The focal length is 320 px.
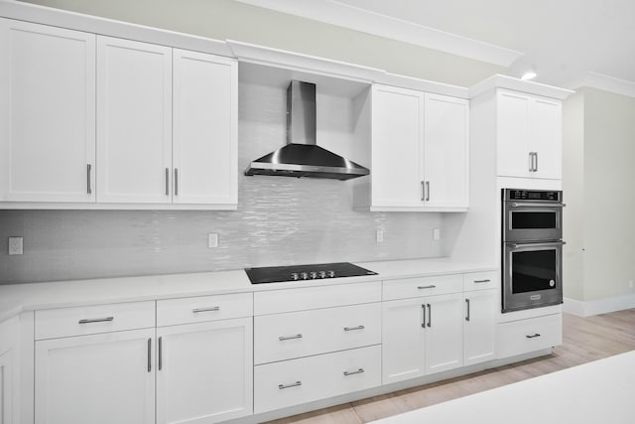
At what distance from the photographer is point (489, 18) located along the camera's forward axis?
292 centimetres

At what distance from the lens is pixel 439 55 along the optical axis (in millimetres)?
3307

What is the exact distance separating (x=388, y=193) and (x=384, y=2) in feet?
5.26

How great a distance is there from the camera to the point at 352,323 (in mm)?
2277

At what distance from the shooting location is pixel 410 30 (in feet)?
10.1

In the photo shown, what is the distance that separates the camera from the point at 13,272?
2.06m

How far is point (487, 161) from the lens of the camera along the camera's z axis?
286cm

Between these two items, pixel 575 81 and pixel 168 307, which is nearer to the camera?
pixel 168 307

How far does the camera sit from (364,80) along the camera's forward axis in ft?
8.60

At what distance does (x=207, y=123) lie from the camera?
7.22 feet

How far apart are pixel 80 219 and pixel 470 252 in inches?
125

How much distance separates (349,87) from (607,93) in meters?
4.00

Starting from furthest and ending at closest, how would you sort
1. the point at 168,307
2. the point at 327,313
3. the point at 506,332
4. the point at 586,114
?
the point at 586,114 → the point at 506,332 → the point at 327,313 → the point at 168,307

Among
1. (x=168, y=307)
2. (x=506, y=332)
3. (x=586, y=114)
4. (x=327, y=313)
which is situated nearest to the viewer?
(x=168, y=307)

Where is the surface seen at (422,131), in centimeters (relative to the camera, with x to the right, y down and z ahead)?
(93, -71, 285)

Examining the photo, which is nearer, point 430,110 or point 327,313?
point 327,313

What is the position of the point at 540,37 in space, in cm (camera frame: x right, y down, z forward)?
(222, -174, 321)

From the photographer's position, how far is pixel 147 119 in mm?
2064

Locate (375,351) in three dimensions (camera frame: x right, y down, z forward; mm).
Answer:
(423, 1013, 2348)

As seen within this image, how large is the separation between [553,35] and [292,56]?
8.91 ft

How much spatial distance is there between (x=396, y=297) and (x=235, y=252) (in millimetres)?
1293

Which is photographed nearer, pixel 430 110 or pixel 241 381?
pixel 241 381

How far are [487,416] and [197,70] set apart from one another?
2.35m
